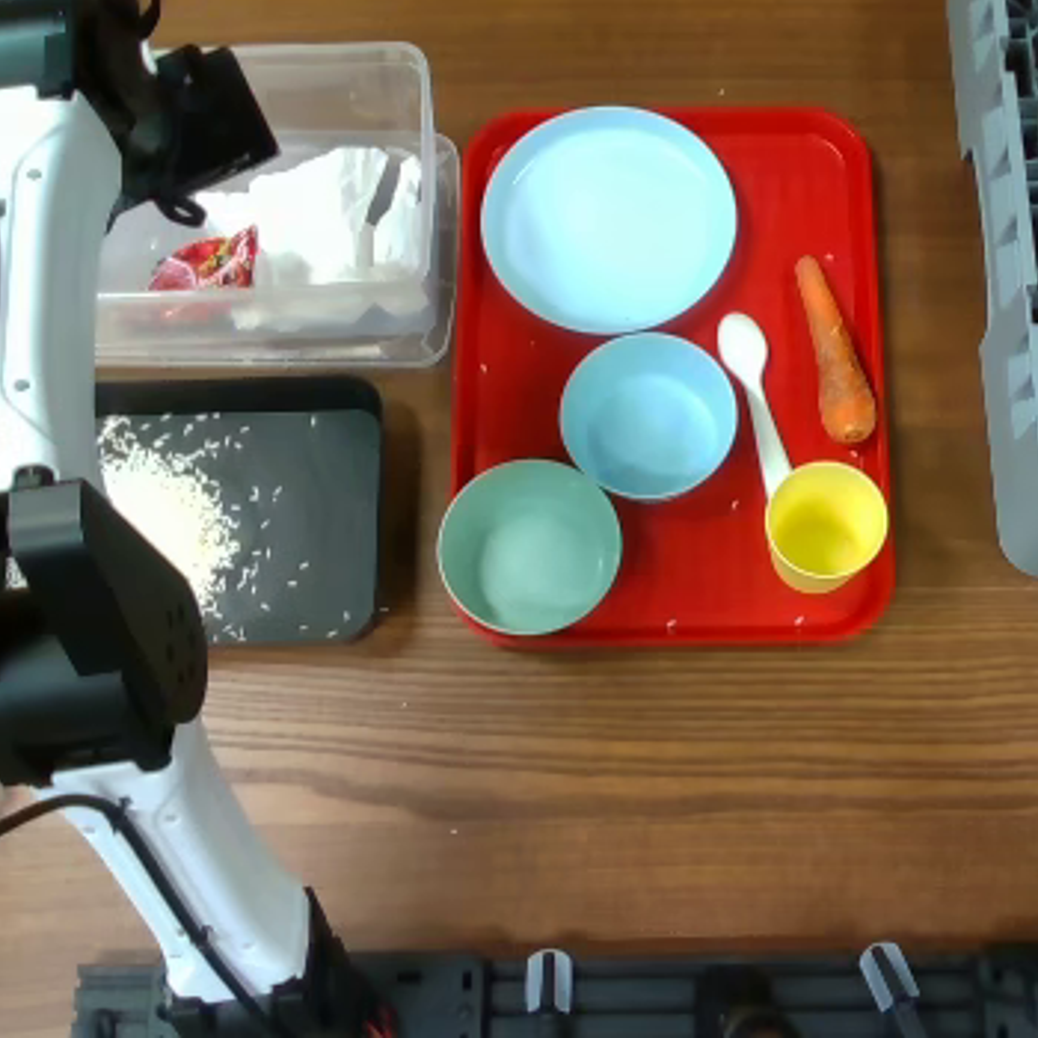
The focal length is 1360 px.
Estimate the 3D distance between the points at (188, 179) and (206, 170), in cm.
1.1
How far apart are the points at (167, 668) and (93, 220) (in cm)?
18.7
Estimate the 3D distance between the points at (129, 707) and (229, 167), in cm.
34.7
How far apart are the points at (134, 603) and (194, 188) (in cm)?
33.5
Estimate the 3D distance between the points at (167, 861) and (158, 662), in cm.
12.9
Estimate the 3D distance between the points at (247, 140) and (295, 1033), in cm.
47.1
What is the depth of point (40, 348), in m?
0.492
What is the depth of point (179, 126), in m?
0.695
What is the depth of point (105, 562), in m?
0.466
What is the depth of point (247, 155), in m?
0.736
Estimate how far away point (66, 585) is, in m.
0.467
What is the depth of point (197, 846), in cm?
58.6
